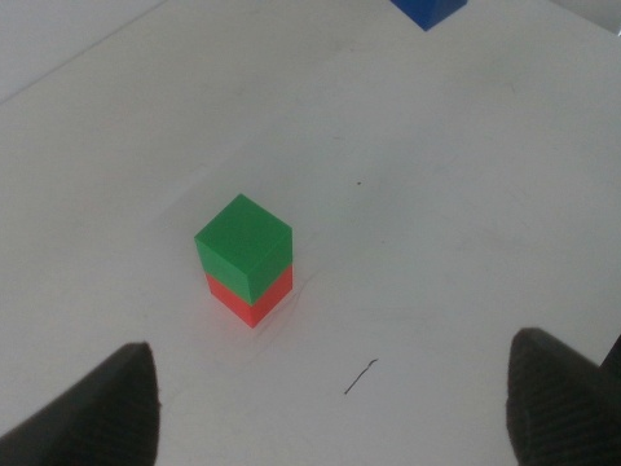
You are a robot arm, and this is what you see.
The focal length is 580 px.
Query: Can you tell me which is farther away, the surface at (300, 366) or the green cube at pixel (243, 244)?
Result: The surface at (300, 366)
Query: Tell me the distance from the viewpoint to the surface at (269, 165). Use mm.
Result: 597 mm
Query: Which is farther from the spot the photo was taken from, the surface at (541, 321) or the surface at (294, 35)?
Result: The surface at (294, 35)
